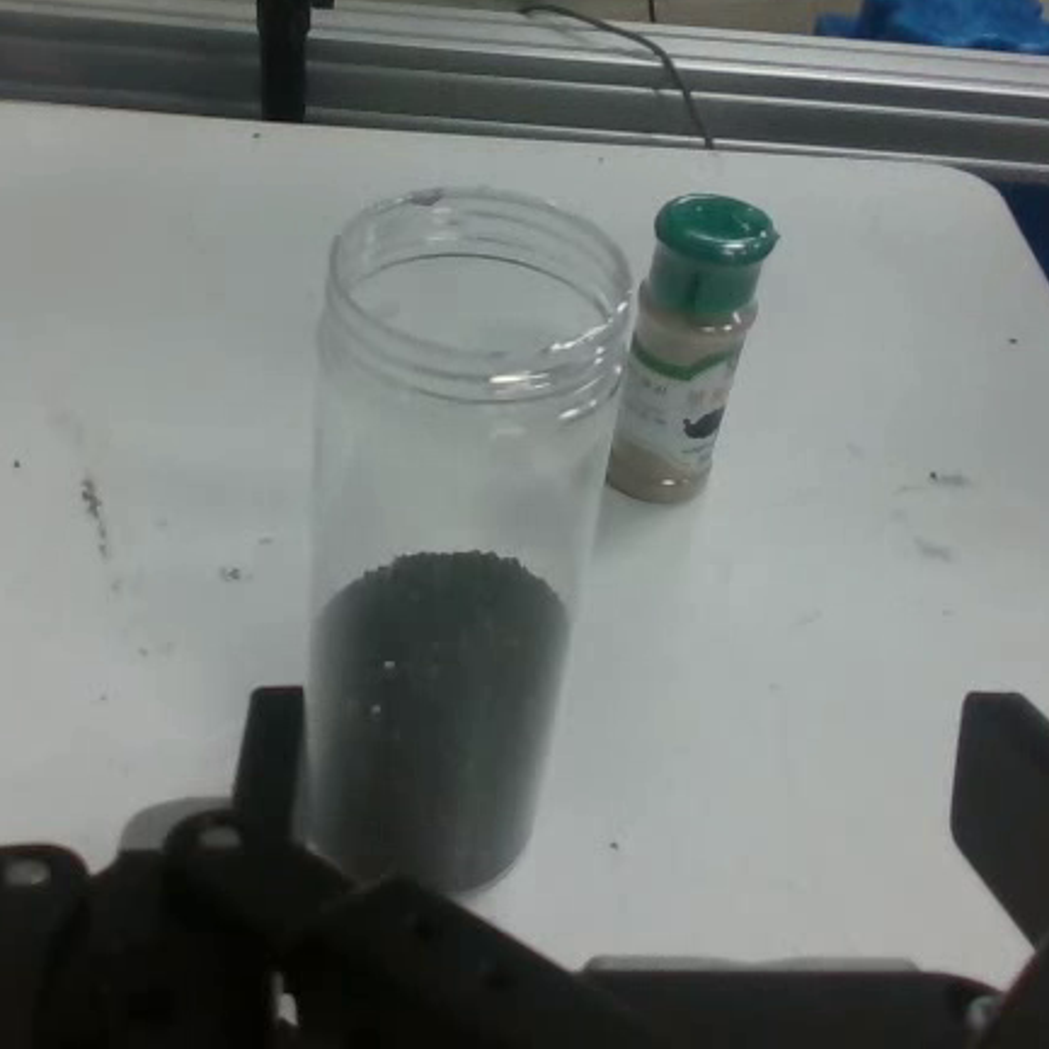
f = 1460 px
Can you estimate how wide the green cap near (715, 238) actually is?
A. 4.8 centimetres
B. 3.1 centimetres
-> B.
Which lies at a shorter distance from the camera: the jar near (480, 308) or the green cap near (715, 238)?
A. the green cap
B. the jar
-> B.
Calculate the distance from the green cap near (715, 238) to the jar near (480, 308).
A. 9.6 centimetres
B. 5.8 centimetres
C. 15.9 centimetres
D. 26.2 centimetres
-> C.
